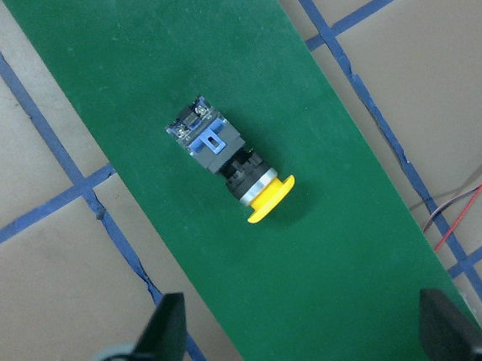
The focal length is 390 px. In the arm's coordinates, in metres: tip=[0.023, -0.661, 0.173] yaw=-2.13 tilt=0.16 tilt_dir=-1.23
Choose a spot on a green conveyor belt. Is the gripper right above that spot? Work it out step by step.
Green conveyor belt: at (318, 281)
Spot straight below the gripper: (275, 254)
Gap right in the image ≈ 0.029 m
Gap up in the image ≈ -0.020 m
Image right, in the arm's axes = (cos(yaw), sin(yaw)) = (cos(-2.13), sin(-2.13)) = (-0.531, -0.848)
Image up, in the arm's axes = (-sin(yaw), cos(yaw)) = (0.848, -0.531)
Move = gap right · image right + gap up · image up = 0.029 · (-0.531, -0.848) + (-0.020) · (0.848, -0.531) = (-0.032, -0.014) m
New position = tip + move = (0.023, -0.661) + (-0.032, -0.014) = (-0.009, -0.675) m
Length of the move = √((-0.032)² + (-0.014)²) = 0.035 m
Lined up (within 0.02 m)? 0.035 ≥ 0.02, so no
